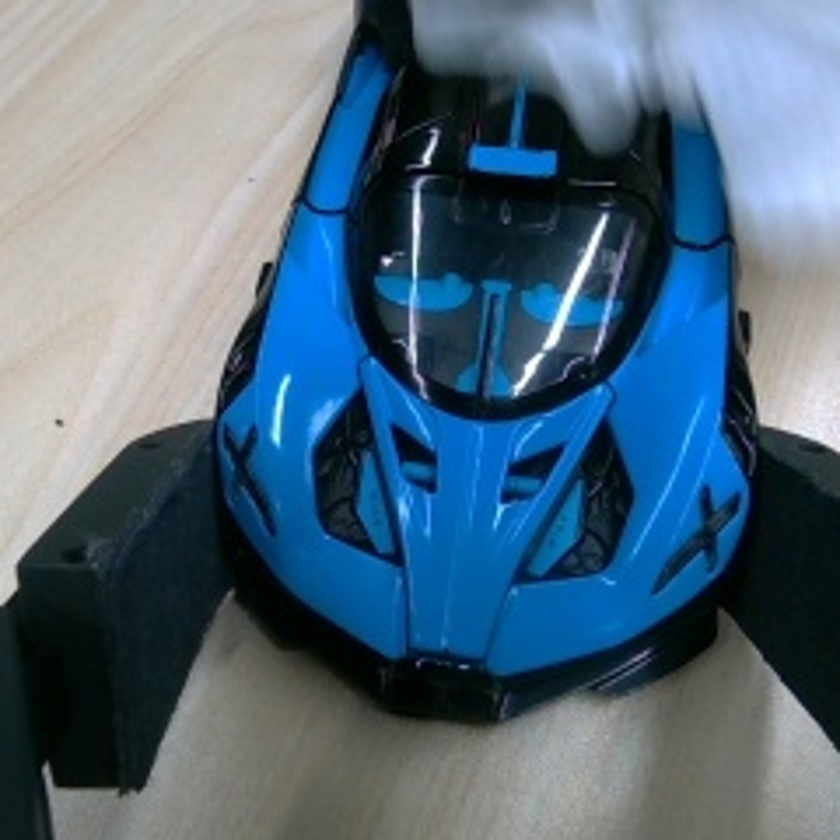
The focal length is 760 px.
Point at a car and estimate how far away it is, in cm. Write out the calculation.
Pixel: (488, 425)
Edges: (255, 305), (748, 486)
Size in the image = √((748 - 255)² + (486 - 305)²) = 525 px
Real size ≈ 6.0 cm
Distance from the camera = focal length × real size / size in the image = 760 × 6.0 / 525 = 8.7 cm
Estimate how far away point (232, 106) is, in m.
0.159
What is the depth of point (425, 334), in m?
0.089
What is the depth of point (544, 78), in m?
0.099
